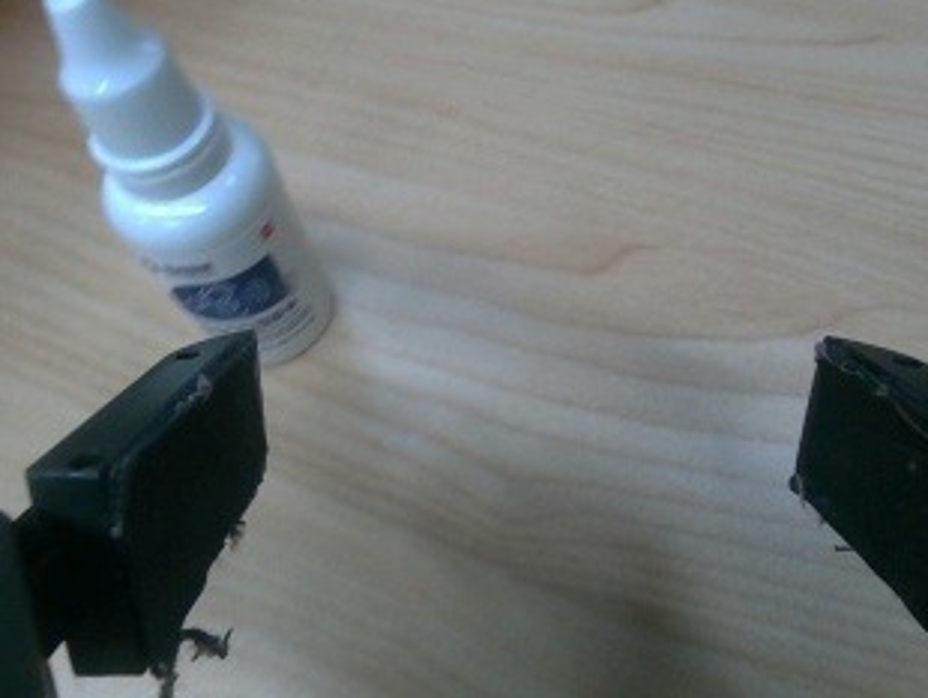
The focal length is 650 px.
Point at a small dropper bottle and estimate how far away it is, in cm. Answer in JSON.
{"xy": [199, 217], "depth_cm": 10.9}
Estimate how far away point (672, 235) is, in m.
0.164
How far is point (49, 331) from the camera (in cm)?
16.0
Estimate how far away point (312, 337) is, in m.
0.152
